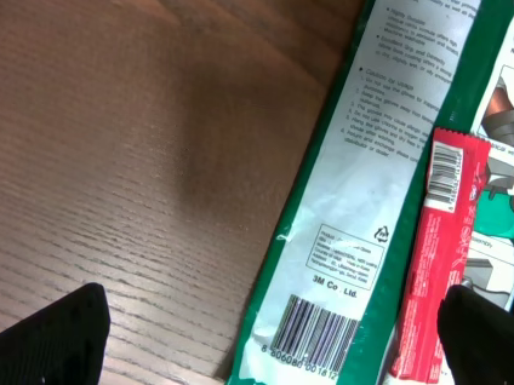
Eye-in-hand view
Which way and how far, on each of its three axes, should the hand travel to reach the black printed barcode at <314, 334>?
A. left by 2.2 centimetres; up by 8.5 centimetres; forward by 6.5 centimetres
B. right by 2.2 centimetres; down by 8.5 centimetres; forward by 6.5 centimetres
C. left by 2.2 centimetres; down by 8.5 centimetres; forward by 6.5 centimetres
D. right by 2.2 centimetres; up by 8.5 centimetres; forward by 6.5 centimetres

B. right by 2.2 centimetres; down by 8.5 centimetres; forward by 6.5 centimetres

which way to nudge the arm for the white barcode label at <446, 154>, left or right
A. right
B. left

A. right

